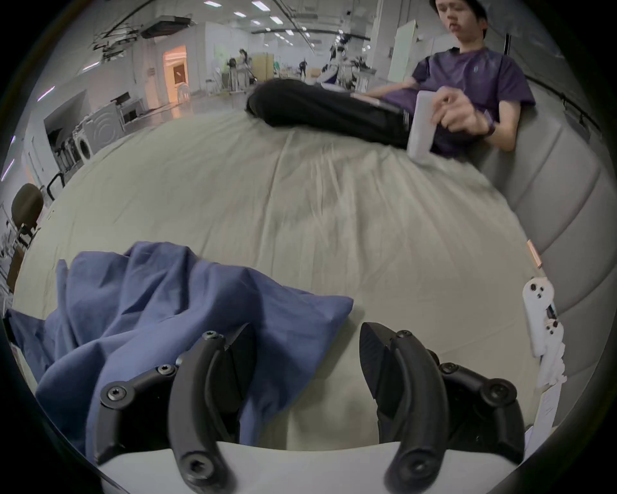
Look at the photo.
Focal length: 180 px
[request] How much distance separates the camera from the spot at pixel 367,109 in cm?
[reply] 35 centimeters.
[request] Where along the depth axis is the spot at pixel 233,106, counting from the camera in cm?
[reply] 187 centimeters.
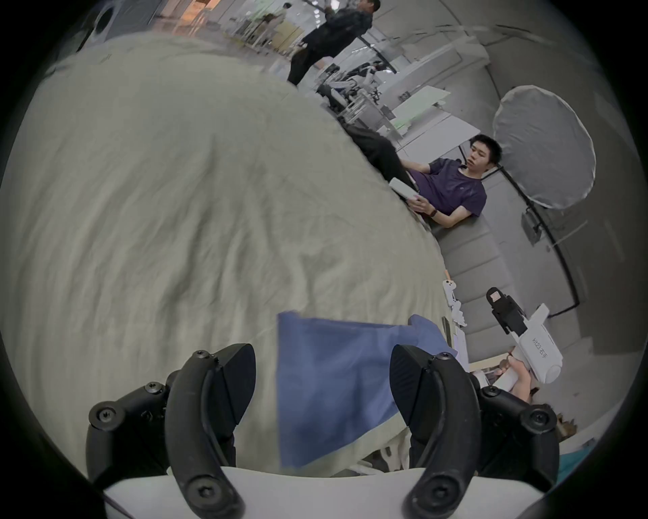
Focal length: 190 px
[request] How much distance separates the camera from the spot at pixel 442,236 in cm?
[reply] 105 centimeters.
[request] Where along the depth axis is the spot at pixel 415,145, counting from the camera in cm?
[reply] 279 centimeters.
